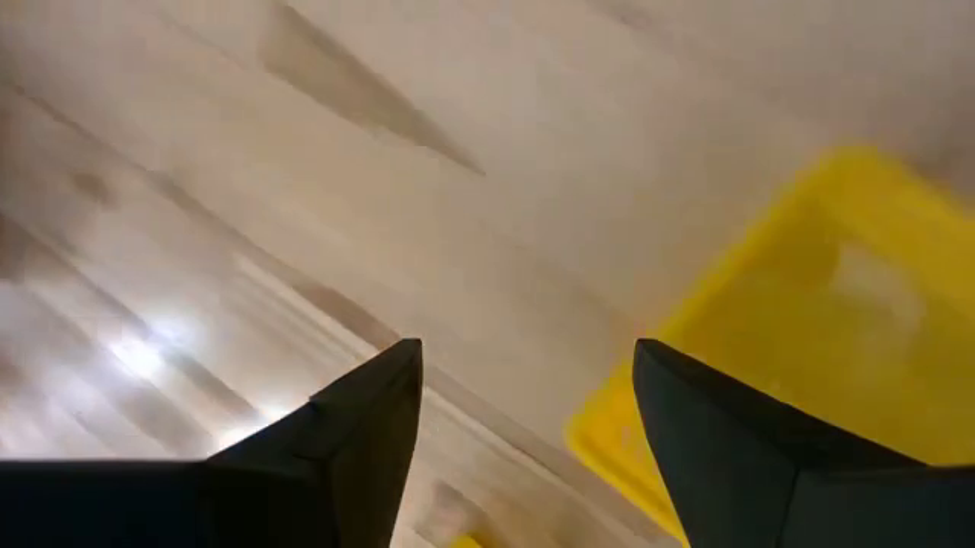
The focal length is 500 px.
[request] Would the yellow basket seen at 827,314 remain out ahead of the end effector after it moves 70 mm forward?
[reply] no
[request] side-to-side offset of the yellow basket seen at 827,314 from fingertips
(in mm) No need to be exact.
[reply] right 100 mm
